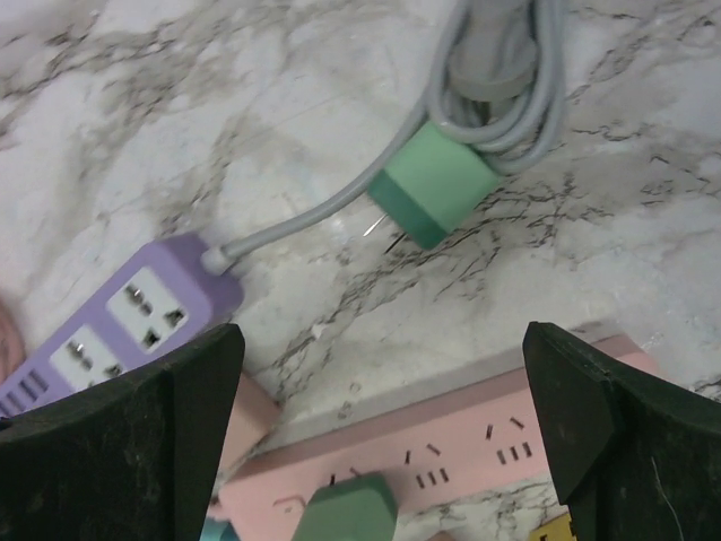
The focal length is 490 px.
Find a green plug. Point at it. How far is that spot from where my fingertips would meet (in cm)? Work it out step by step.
Where the fingertips would meet: at (384, 333), depth ≈ 14.9 cm
Green plug: at (434, 180), depth ≈ 20.8 cm
Ahead = object depth − fingertip depth = 20.8 − 14.9 = 5.9 cm
Right of the fingertips ≈ 1.8 cm
Down from the fingertips ≈ -5.8 cm
Total distance = √(ahead² + right² + down²) = √(5.9² + 1.8² + (-5.8)²) = 8.5 cm
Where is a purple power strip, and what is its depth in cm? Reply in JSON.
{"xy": [162, 300], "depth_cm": 23.7}
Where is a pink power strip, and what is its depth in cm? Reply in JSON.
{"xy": [454, 445], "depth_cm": 23.2}
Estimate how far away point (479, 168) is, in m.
0.21
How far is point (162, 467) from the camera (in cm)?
9.8
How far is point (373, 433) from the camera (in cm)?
24.6
